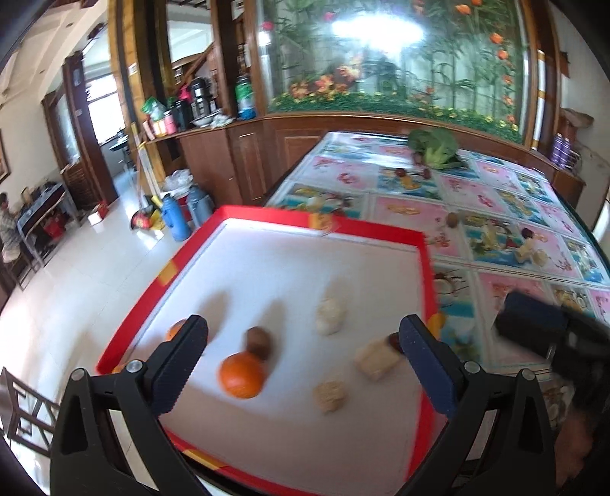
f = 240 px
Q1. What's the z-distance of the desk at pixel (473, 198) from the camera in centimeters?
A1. Roughly 35.7 cm.

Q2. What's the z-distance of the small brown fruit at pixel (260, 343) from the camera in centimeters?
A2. Roughly 15.8 cm.

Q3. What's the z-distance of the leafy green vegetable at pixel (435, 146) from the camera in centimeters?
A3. Roughly 42.7 cm.

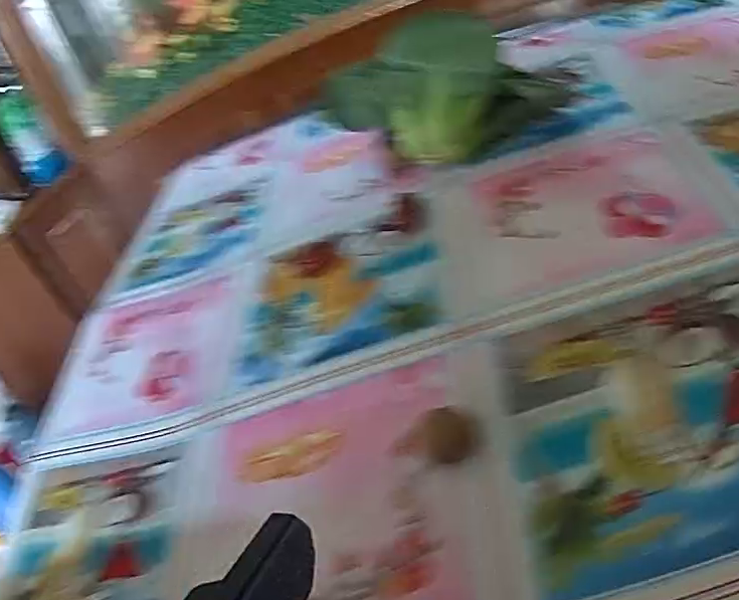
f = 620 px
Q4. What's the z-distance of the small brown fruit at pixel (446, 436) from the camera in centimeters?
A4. Roughly 22.1 cm.

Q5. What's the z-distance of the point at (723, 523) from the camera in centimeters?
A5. Roughly 16.0 cm.

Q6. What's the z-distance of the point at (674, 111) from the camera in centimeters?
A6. Roughly 35.8 cm.

